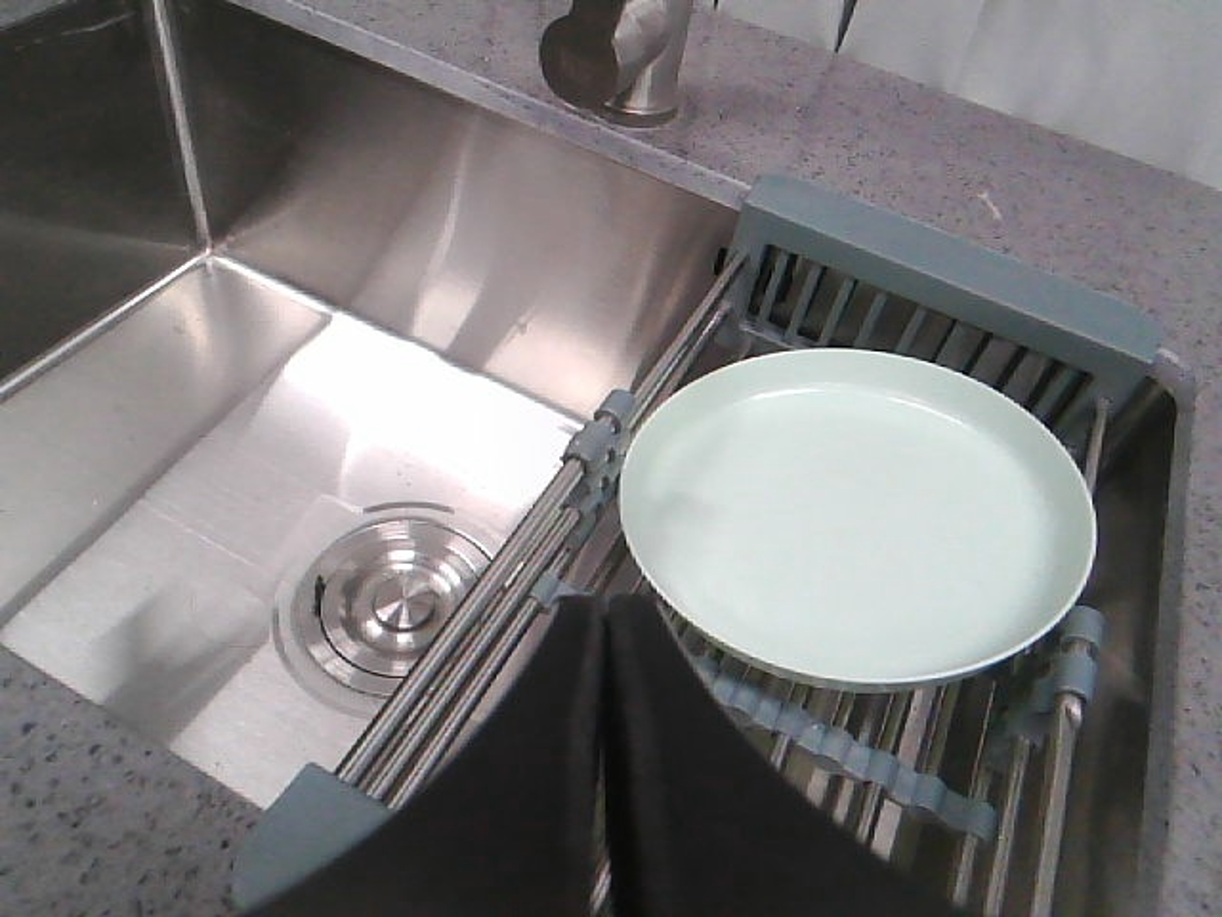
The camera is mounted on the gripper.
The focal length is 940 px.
Please check if the plate at pixel x=860, y=516's width goes beyond 27 cm. True or false?
false
How far from the camera would you say the plate at pixel x=860, y=516 is, in centimetres? Reply in plain English.
The distance between the lens and the plate at pixel x=860, y=516 is 36.6 cm.
